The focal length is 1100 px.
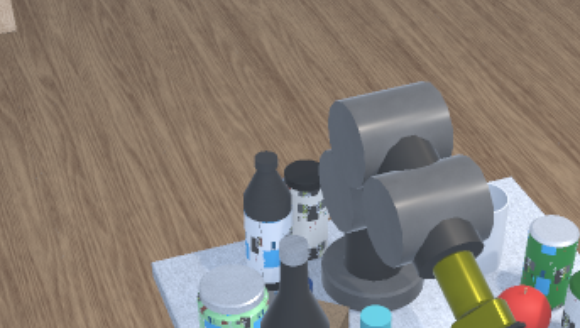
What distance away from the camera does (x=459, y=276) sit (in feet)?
4.020

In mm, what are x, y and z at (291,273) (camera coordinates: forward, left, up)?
(1126, -2, -112)

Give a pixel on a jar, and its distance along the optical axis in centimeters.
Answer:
[308, 205], 149.9 centimeters

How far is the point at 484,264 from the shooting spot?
59.93 inches

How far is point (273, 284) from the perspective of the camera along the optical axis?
59.25 inches

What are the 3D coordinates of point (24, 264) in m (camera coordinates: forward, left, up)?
(2.671, 0.638, -0.243)

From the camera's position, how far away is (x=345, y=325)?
1427 millimetres

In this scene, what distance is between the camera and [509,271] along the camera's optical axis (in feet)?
5.048

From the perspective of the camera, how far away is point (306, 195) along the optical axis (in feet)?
4.891

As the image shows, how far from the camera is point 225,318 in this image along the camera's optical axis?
4.200ft

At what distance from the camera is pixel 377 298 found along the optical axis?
1.451m
